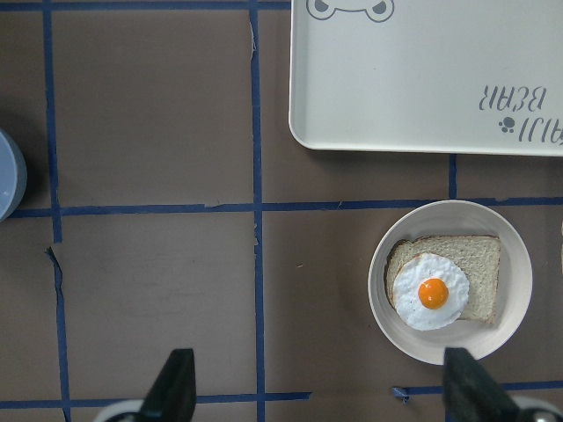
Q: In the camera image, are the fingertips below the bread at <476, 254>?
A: yes
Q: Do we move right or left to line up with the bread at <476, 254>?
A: right
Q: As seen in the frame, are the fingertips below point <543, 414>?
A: no
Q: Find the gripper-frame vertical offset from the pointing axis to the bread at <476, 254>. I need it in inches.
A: 1.2in down
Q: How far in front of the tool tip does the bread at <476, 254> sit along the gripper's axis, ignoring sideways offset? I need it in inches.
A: about 13.1in
